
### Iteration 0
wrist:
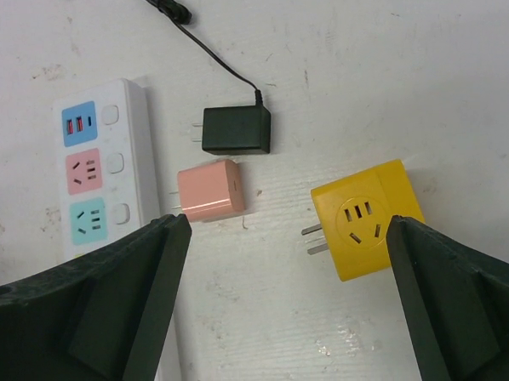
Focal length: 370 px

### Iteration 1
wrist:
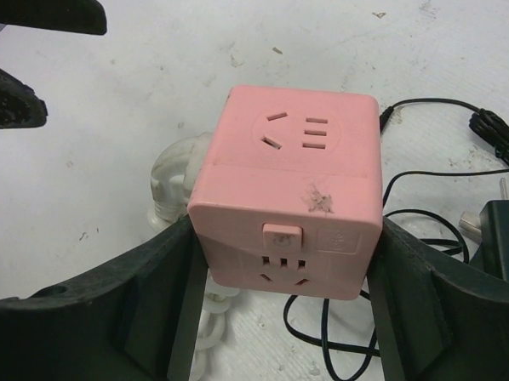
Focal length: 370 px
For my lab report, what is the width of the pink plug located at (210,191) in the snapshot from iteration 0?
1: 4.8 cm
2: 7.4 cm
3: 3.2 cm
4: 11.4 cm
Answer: 1: 4.8 cm
